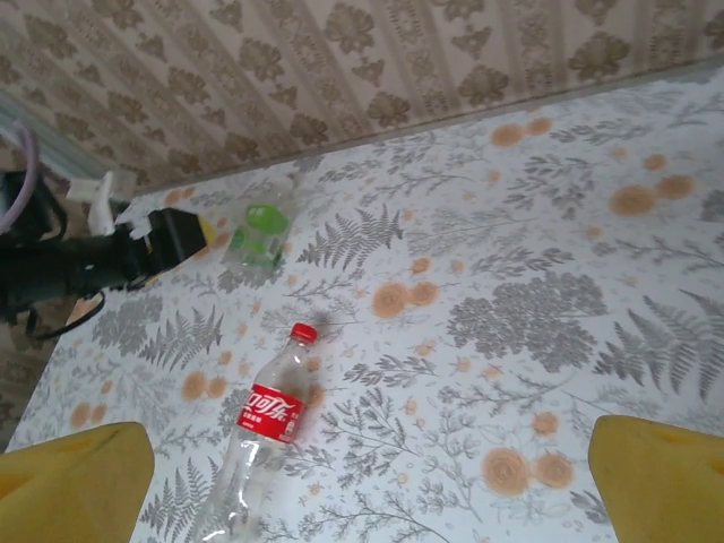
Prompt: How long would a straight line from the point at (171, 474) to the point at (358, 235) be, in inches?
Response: 14.9 in.

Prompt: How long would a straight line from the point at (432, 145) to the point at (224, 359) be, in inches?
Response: 16.2 in.

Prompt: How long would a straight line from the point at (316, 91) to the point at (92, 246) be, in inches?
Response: 15.1 in.

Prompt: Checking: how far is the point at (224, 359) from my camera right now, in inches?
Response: 23.3 in.

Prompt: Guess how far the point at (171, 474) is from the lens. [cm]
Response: 53.7 cm.

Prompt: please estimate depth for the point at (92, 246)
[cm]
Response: 43.3 cm.

